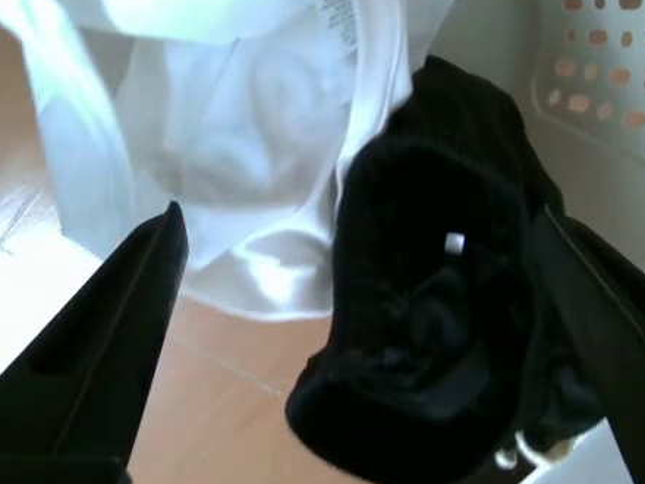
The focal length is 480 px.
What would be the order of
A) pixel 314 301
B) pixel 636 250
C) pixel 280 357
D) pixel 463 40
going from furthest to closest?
pixel 280 357 → pixel 463 40 → pixel 636 250 → pixel 314 301

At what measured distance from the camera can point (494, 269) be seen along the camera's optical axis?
0.272 metres

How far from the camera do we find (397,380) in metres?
0.279

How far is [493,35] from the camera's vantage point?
0.522 m

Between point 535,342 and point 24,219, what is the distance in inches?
20.57

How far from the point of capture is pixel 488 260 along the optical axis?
270 mm

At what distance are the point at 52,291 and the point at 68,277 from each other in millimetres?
26

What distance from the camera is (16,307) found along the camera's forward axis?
55.8cm

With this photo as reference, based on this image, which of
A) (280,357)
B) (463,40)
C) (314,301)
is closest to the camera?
(314,301)

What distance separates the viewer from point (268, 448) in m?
0.730

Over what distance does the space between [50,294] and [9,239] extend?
77 millimetres

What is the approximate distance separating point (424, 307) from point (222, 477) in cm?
60.4

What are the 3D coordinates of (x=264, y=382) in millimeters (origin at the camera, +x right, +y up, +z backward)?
(-83, -202, -686)

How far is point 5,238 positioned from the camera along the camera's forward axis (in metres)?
0.525

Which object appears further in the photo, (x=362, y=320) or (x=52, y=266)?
(x=52, y=266)

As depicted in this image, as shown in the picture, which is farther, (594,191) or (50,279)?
(50,279)

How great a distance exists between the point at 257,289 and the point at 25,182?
1.359 ft

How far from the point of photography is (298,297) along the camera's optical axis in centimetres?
23.1

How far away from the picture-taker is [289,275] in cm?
22.6

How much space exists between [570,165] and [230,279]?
395 mm

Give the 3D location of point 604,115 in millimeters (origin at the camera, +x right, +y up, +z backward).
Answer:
(277, 124, -465)

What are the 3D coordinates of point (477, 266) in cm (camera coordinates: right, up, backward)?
(8.8, -1.4, -27.1)

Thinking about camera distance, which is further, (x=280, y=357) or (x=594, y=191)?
(x=280, y=357)
